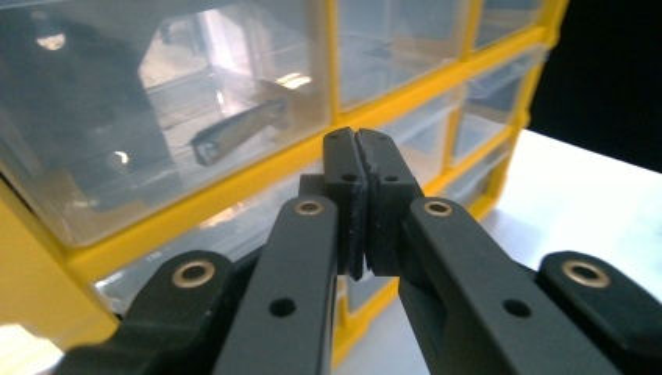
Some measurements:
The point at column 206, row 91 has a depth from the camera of 11.8 cm.
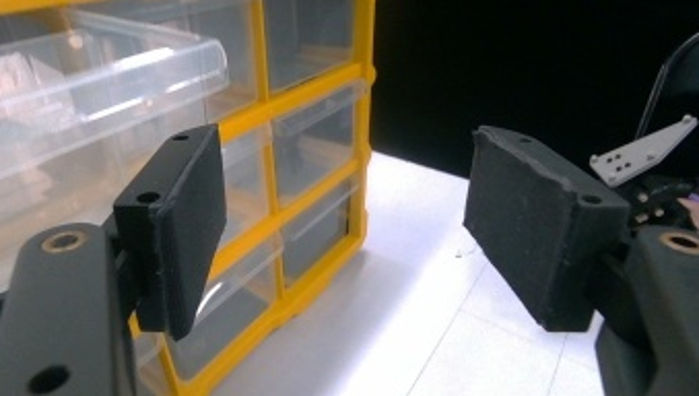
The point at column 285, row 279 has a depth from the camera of 40.5 cm.
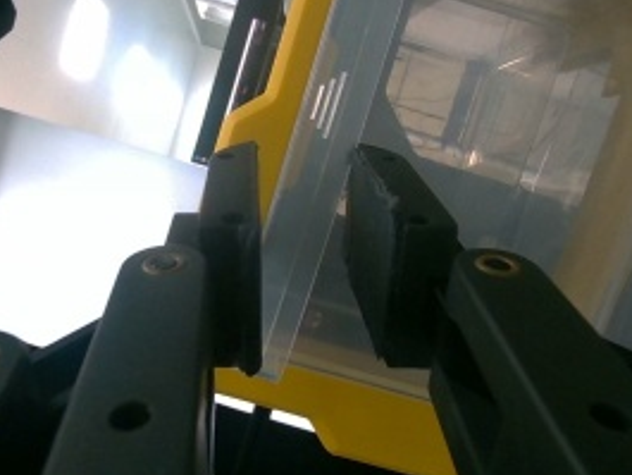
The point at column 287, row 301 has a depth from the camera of 10.7 cm.
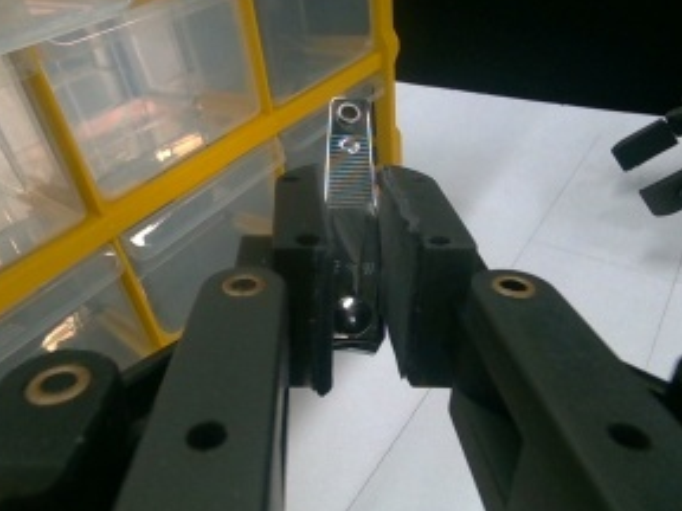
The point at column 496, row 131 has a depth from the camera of 52.9 cm.
